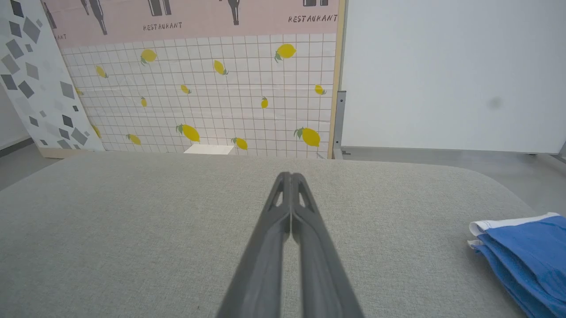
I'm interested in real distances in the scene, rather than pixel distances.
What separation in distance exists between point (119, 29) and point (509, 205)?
4.397 ft

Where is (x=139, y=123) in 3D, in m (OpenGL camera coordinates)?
(-0.738, 0.180, -1.101)

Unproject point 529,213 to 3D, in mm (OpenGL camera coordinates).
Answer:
(392, -89, -331)

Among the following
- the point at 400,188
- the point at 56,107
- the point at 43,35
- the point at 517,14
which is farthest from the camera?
the point at 56,107

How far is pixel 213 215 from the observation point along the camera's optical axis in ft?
1.09

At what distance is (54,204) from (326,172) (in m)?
0.51

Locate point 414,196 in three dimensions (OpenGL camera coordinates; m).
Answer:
(0.220, -0.065, -0.368)

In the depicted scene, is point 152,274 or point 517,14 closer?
point 152,274

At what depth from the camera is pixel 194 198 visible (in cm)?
37.0

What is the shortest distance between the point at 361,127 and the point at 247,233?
921 millimetres

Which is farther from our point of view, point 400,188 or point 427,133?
point 427,133

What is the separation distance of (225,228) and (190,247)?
0.166 ft

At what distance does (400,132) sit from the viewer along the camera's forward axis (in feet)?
3.48

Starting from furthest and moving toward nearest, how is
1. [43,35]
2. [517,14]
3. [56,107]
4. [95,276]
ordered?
[56,107] > [43,35] > [517,14] > [95,276]

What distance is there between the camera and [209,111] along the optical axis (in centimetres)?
101.1

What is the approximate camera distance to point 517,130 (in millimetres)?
972

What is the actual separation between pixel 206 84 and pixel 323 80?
0.51 meters

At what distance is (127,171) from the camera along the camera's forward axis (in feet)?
1.52

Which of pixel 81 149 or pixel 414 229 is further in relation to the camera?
pixel 81 149

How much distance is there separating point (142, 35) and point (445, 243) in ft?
3.87

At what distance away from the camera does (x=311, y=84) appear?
885 millimetres

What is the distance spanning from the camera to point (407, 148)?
1099 millimetres

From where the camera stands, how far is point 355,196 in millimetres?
369
